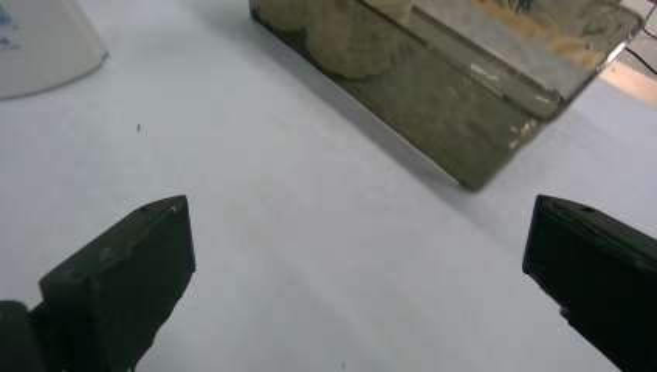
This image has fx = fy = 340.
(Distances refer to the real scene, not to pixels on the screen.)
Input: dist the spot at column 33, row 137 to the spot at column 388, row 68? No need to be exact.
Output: 24 centimeters
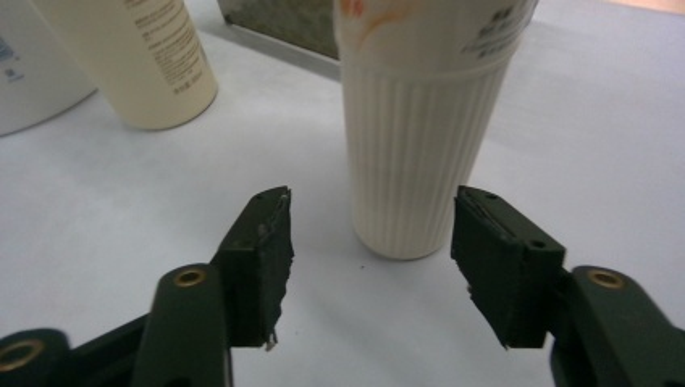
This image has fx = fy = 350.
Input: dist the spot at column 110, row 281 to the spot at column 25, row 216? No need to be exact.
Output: 9 centimeters
